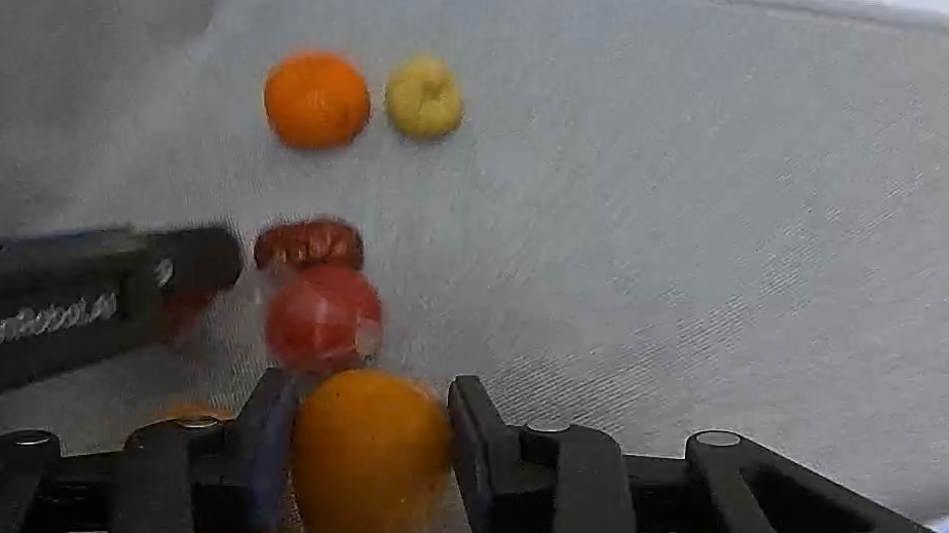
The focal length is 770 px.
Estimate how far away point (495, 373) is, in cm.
20.1
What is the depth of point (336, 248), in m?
0.225
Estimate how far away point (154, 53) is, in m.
0.324
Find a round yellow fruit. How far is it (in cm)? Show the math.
Location: (423, 94)
Endpoints: (405, 63), (441, 136)
Apparent size = √((441 - 405)² + (136 - 63)²) = 81 px
True size ≈ 2.8 cm
Distance = focal length · true size / apparent size = 770 · 2.8 / 81 = 26.6 cm
